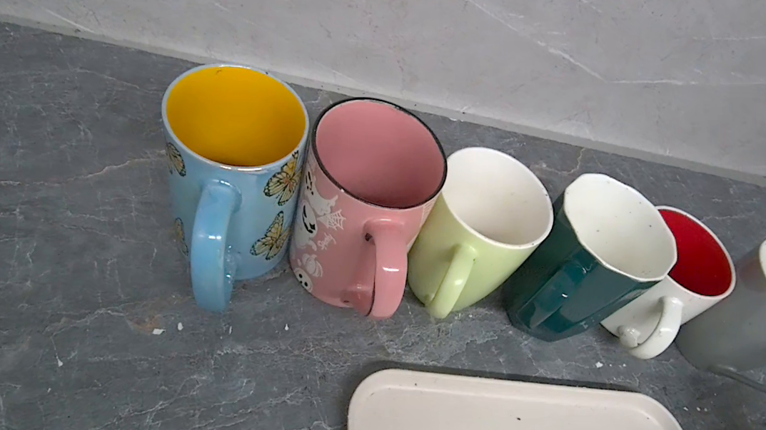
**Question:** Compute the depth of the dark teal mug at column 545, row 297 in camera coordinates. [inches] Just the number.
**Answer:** 13.7

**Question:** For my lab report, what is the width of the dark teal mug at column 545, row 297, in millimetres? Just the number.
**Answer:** 68

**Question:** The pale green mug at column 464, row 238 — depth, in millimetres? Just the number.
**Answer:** 305

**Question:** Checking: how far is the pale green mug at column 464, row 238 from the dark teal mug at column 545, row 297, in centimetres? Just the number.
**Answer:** 8.8

